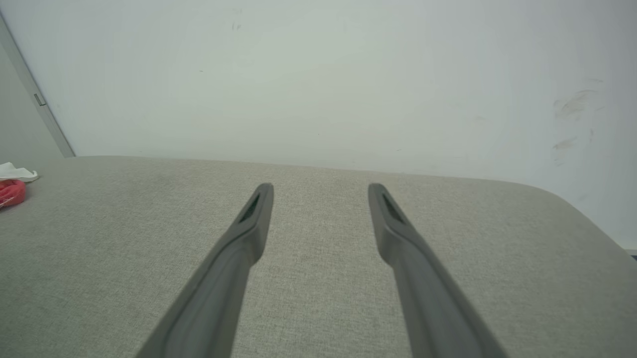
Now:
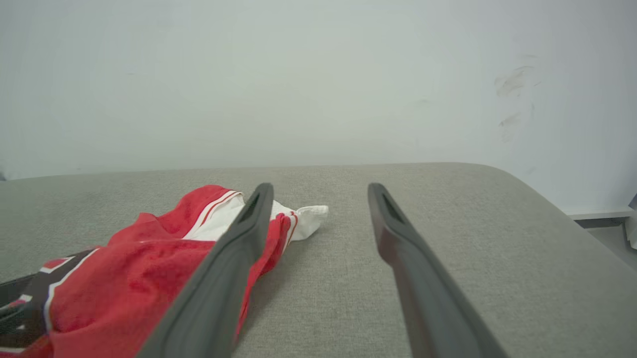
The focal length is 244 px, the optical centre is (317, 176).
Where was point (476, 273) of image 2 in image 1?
[528, 293]
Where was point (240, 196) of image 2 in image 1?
[299, 192]
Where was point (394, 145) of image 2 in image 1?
[440, 158]
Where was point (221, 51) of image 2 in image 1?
[284, 56]
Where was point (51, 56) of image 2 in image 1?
[130, 48]
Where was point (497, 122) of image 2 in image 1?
[552, 145]
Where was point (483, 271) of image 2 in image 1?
[535, 292]
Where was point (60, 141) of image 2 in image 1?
[129, 125]
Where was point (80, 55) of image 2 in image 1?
[157, 50]
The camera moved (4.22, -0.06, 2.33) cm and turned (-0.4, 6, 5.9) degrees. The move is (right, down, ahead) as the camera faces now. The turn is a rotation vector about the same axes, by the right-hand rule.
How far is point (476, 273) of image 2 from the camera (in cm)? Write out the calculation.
In image 1: (528, 293)
Lens distortion: too large to triangulate
Estimated depth ≈ 23.0 cm
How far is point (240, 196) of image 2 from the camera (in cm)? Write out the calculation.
In image 1: (299, 192)
Lens distortion: small
Without the rotation = (299, 192) rotated by (0.4, -6, -5.9) degrees = (275, 194)
Parallax in x = 275 − 240 = 35 px
Pixels from centre = 275 − 317 = -42 px
Depth = (focal length × move right − pixels from centre × move ahead) ÷ parallax = (244 × 4.22 − (-42) × 2.33) ÷ 35 = (1029.68 − (-97.86)) ÷ 35 = 1127.54 ÷ 35 = 32.2 cm
